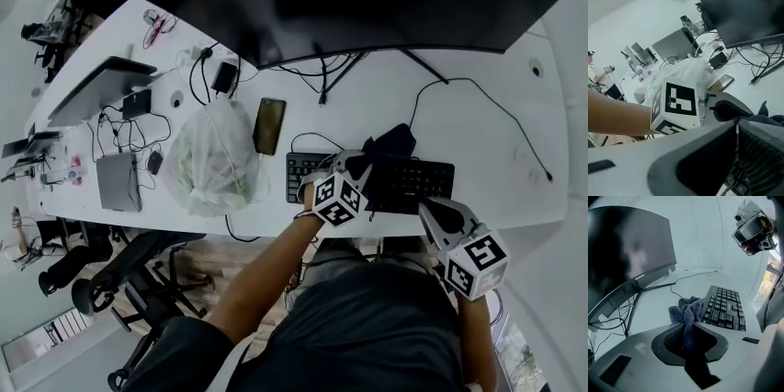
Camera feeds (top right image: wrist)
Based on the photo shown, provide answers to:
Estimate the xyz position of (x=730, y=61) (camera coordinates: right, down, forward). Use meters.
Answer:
(0.212, -0.173, 0.635)

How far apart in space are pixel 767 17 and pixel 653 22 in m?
4.177

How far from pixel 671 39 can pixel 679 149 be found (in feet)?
3.665

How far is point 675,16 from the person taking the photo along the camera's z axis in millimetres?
3907

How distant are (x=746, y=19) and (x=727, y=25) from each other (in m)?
0.081

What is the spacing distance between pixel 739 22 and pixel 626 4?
14.223 feet

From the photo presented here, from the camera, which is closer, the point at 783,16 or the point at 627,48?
the point at 783,16

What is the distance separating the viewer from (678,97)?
0.758 ft

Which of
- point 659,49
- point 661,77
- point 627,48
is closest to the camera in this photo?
point 661,77

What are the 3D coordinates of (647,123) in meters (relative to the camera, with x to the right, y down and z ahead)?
(-0.079, 0.053, 0.310)

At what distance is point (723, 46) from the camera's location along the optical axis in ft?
2.572

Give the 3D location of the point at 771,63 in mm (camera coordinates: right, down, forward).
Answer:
(296, -110, 410)

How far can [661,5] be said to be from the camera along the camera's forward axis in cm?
371.9

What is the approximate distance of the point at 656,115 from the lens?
0.234 metres

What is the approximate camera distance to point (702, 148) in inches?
3.28

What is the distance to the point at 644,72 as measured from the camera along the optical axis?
1.517 m

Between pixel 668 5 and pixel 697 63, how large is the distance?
4.163 m

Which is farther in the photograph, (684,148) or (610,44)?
(610,44)

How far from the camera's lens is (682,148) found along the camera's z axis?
0.083 meters

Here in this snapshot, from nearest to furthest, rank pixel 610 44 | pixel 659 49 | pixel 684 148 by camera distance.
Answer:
pixel 684 148 → pixel 659 49 → pixel 610 44

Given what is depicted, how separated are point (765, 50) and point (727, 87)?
0.236 m

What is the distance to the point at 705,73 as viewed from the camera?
23.05 inches

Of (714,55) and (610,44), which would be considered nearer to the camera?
(714,55)
